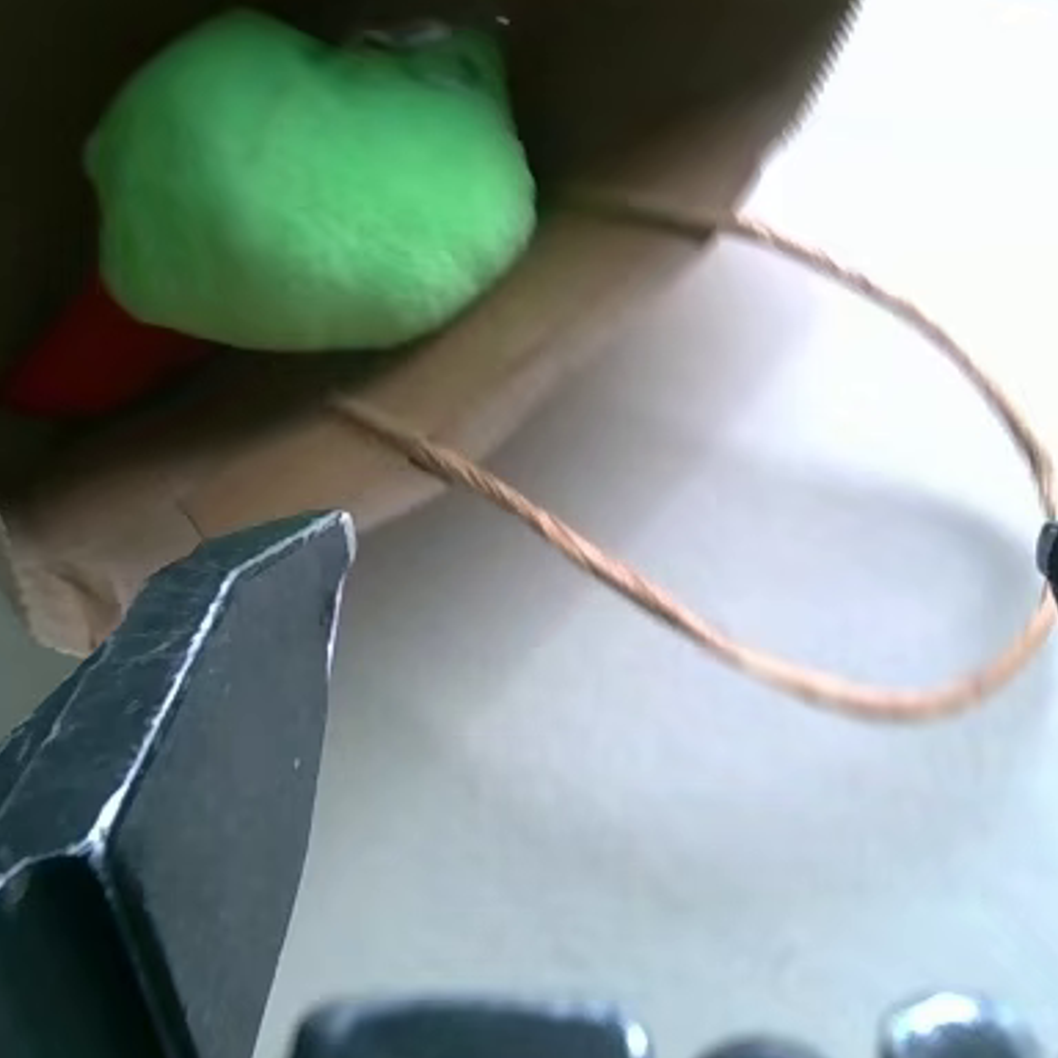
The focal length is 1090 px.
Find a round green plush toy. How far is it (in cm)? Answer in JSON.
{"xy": [312, 183], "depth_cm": 19.7}
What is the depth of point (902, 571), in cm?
18.0
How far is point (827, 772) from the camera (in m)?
0.167
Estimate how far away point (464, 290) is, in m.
0.203
